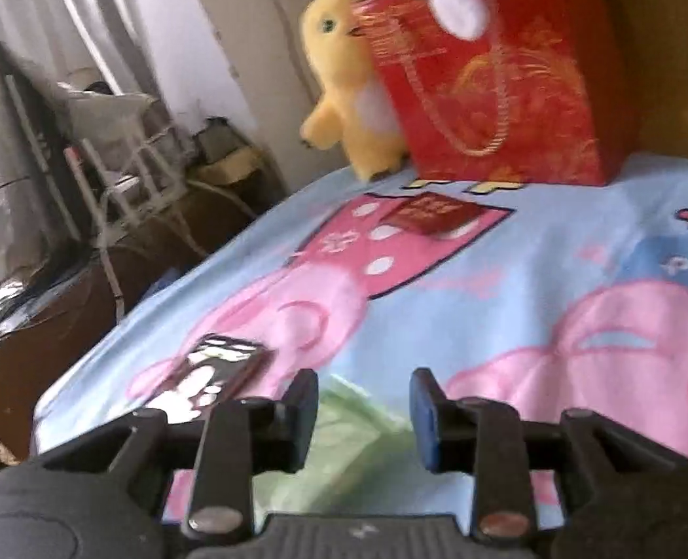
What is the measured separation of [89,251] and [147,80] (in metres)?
0.451

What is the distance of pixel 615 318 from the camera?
21.8 centimetres

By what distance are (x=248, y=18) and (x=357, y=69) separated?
28.1cm

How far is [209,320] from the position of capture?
0.401 metres

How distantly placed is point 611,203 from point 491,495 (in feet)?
1.015

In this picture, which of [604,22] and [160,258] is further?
[160,258]

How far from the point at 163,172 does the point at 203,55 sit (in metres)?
0.194

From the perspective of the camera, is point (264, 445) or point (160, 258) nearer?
point (264, 445)

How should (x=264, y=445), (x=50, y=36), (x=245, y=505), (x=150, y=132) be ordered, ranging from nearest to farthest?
(x=245, y=505) → (x=264, y=445) → (x=150, y=132) → (x=50, y=36)

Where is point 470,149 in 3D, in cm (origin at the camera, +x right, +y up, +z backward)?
(10.9, 11.2, -40.0)

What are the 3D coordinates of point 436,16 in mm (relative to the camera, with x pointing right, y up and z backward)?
(73, 209, -343)

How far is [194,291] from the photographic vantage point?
467mm

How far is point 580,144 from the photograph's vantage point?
0.332m

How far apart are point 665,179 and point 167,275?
595mm

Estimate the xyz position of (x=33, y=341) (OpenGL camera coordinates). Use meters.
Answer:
(-0.439, -0.089, -0.585)

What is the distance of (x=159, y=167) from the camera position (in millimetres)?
724

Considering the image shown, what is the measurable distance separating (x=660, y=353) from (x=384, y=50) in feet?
1.134

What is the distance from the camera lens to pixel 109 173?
0.690 meters

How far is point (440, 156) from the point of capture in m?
0.441

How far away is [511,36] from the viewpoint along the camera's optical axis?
12.28 inches

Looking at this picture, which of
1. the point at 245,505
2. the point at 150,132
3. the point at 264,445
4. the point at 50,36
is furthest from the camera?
the point at 50,36

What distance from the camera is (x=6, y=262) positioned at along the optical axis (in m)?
0.687

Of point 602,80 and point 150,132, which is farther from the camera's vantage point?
point 150,132
